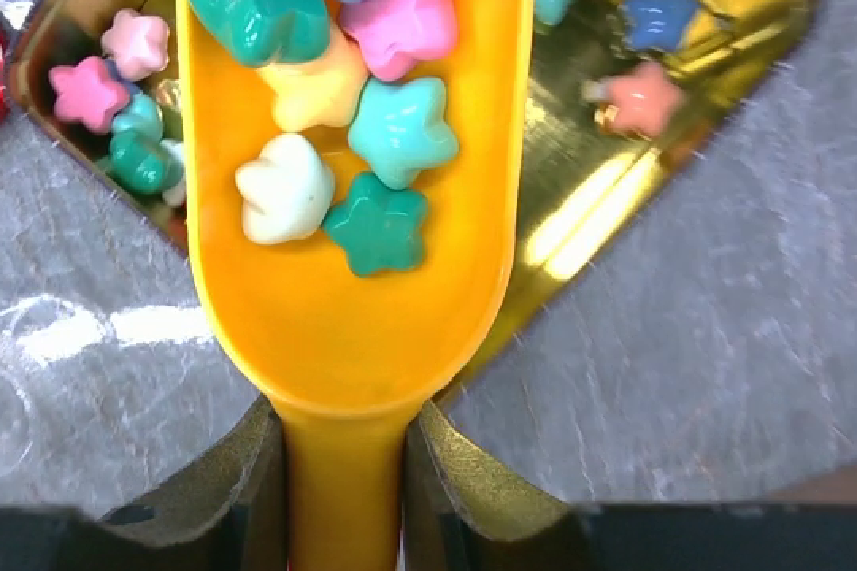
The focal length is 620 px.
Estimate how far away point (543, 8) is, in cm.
19.5
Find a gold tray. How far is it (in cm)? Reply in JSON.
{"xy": [589, 178], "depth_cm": 24.3}
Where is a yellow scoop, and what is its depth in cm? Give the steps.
Location: (346, 351)
Endpoints: (208, 312), (495, 312)
Span in the image = 495 - 208 = 287 px
Physical span ~ 5.0 cm
Distance from the camera = focal length * physical span / span in the image = 620 * 5.0 / 287 = 10.8 cm
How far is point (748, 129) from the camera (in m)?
0.265
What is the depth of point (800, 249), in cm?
27.9
